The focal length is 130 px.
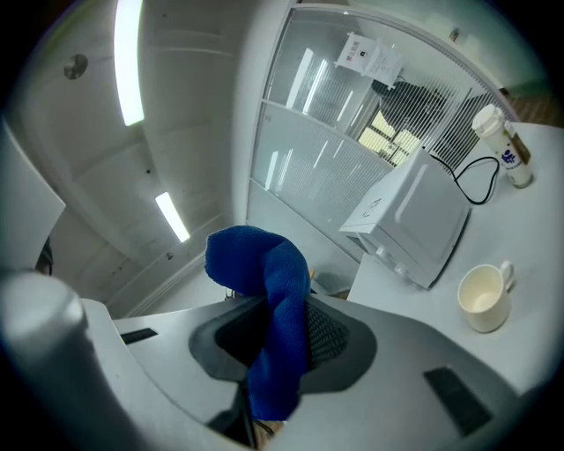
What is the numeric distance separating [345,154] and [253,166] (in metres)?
1.213

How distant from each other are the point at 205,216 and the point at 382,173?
10.487ft

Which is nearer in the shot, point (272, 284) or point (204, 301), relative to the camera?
point (272, 284)

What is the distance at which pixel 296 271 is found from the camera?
9.8 cm

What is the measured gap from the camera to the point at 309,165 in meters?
1.277

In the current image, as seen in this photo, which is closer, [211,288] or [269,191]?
[269,191]

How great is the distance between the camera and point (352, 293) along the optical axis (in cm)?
59.4

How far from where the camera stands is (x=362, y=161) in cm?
96.0

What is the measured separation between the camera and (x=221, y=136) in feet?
5.756

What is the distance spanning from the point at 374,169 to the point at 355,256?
3.380 feet

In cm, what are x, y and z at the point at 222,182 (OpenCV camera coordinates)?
(-120.3, -84.8, 238.8)

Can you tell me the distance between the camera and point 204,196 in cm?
247.4

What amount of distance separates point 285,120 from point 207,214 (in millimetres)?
2539

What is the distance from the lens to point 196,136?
1.674m

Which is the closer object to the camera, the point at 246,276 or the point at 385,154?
the point at 246,276

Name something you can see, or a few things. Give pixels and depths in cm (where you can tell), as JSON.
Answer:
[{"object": "white mug", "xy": [484, 298]}, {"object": "cloth", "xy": [270, 290], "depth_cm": 9.5}]

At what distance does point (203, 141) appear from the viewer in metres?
1.806

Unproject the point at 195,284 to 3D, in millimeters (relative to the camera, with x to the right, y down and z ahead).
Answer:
(-2035, 1334, 2574)
